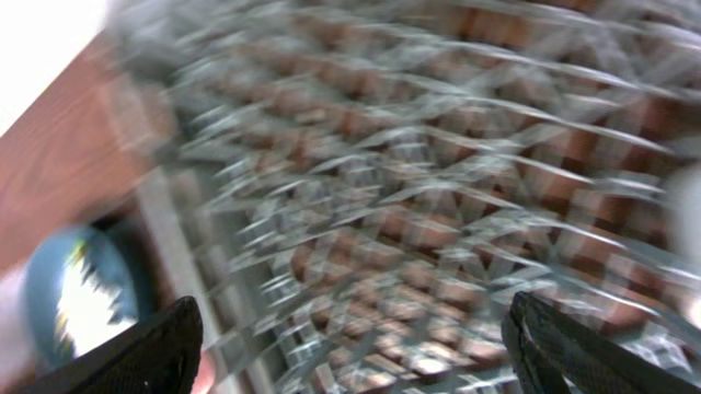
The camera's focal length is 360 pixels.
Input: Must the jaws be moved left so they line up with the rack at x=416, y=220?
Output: no
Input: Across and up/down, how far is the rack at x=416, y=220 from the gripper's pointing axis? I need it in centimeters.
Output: right 6.1 cm, down 8.2 cm
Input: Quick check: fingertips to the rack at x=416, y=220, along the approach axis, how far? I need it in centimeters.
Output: 21.0 cm
